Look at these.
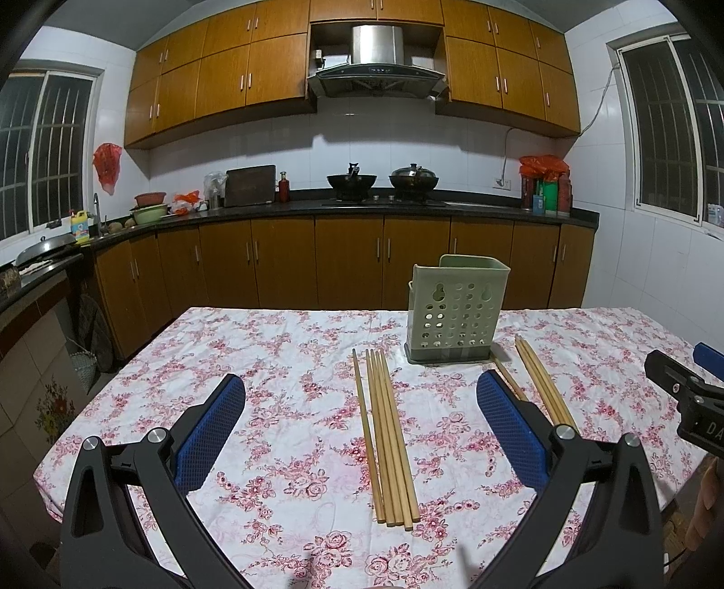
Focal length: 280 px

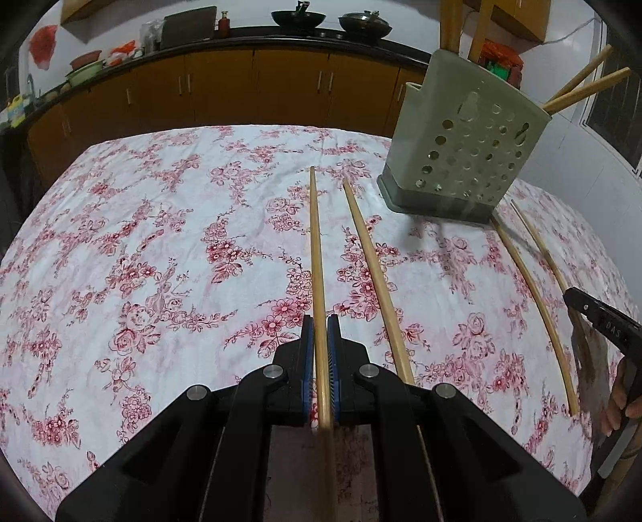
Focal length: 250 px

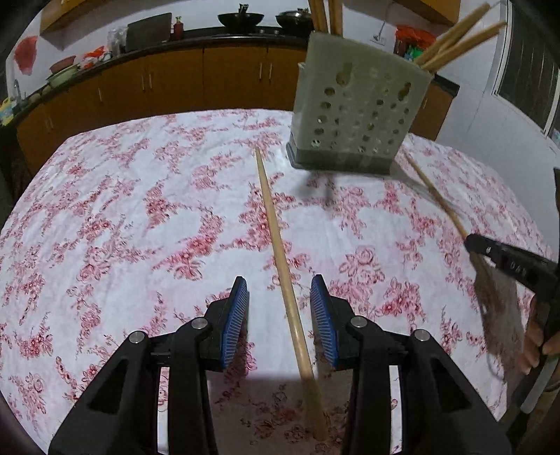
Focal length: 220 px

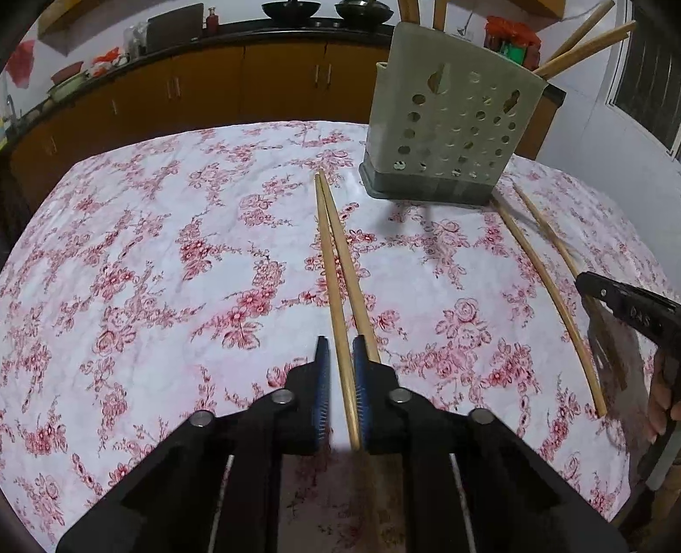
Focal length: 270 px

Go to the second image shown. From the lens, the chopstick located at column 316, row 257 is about sixteen centimetres away.
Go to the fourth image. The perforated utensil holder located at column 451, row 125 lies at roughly seventeen centimetres from the camera.
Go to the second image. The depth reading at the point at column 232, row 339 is twelve centimetres.
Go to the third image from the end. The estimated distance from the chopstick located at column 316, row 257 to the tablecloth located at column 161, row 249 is eleven centimetres.
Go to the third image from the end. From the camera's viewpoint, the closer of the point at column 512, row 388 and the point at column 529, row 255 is the point at column 512, row 388.
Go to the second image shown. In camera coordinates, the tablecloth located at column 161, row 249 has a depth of fifteen centimetres.
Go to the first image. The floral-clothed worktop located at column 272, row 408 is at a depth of thirty centimetres.
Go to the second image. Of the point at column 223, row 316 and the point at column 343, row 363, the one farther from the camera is the point at column 223, row 316.
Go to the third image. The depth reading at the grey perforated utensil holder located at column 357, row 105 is seventeen centimetres.
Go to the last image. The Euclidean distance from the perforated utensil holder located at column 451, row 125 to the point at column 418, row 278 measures twelve centimetres.
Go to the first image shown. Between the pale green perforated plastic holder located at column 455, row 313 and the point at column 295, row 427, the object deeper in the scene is the pale green perforated plastic holder located at column 455, row 313.
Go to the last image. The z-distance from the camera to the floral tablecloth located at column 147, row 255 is fifteen centimetres.
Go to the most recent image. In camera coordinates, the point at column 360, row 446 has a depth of ten centimetres.
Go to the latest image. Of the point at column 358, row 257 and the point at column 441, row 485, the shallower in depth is the point at column 441, row 485.
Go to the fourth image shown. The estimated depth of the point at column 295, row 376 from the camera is nine centimetres.
